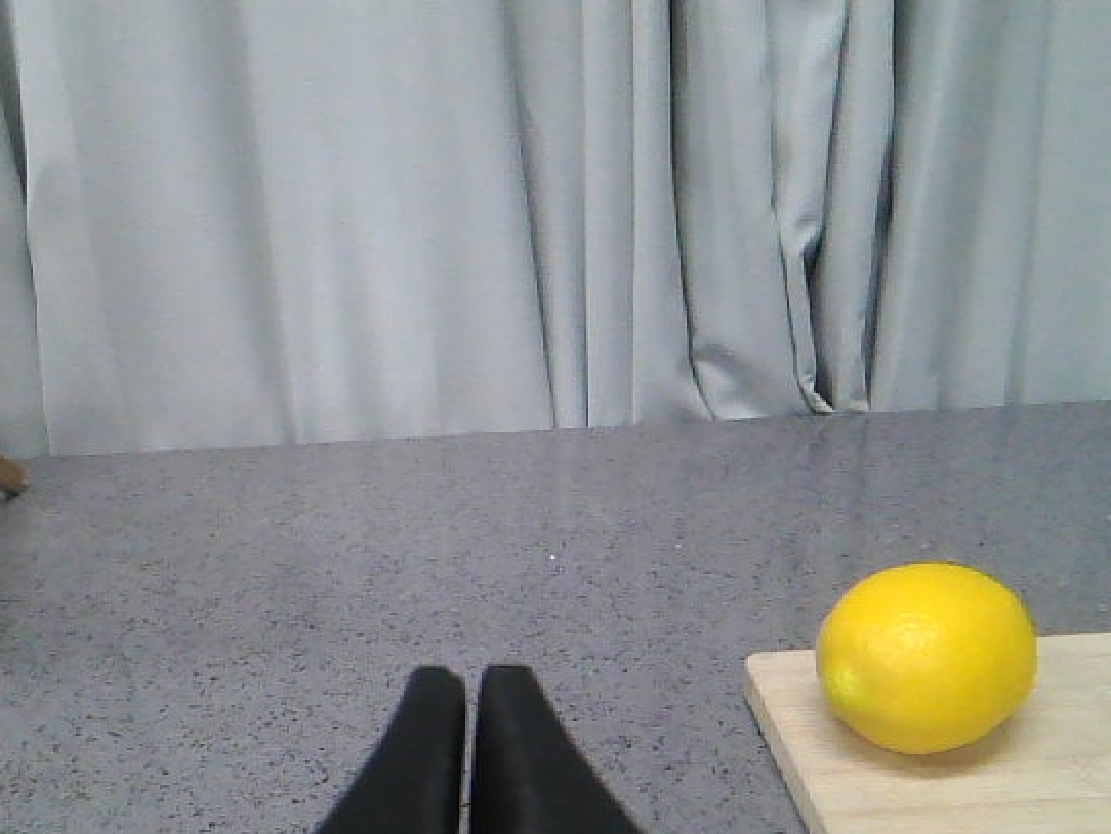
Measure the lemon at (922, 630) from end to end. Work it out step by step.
Real size ≈ 6.6 cm
Opposite edges: (913, 563), (940, 750)
Size in the image = sqrt((940 - 913)^2 + (750 - 563)^2) = 189 px
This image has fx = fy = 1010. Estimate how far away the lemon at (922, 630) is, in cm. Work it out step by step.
Depth = focal length * real size / size in the image = 1010 * 6.6 / 189 = 35.3 cm
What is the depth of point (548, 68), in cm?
68.1
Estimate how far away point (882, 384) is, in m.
0.75
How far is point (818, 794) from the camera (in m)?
0.36
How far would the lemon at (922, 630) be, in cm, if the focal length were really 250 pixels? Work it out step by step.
Depth = focal length * real size / size in the image = 250 * 6.6 / 189 = 8.7 cm
